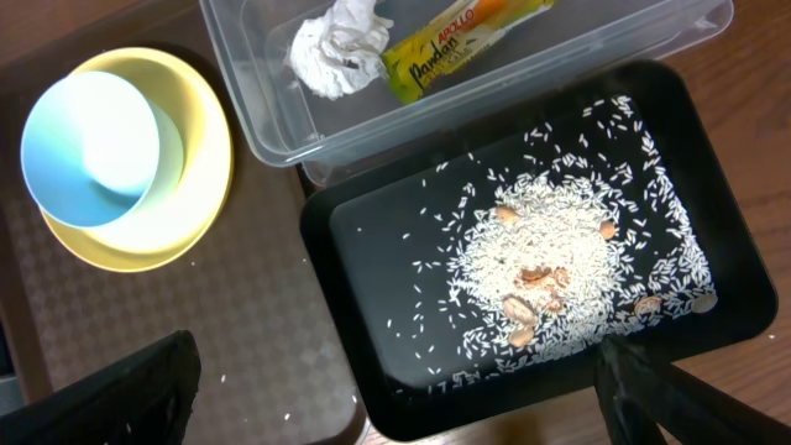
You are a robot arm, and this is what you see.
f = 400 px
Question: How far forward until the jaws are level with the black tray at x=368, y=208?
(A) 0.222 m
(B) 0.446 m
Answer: (A)

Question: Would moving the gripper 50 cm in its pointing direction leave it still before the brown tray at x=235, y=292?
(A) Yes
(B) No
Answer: (B)

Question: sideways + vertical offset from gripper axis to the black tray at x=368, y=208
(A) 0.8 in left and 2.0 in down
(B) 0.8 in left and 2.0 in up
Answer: (A)

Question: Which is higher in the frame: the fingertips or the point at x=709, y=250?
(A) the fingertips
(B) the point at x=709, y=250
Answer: (B)

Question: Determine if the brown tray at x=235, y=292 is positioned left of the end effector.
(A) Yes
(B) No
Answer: (A)

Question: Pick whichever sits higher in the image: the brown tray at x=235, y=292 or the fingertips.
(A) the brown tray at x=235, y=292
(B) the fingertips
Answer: (A)

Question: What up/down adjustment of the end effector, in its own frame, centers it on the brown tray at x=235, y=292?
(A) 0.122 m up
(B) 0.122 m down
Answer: (B)

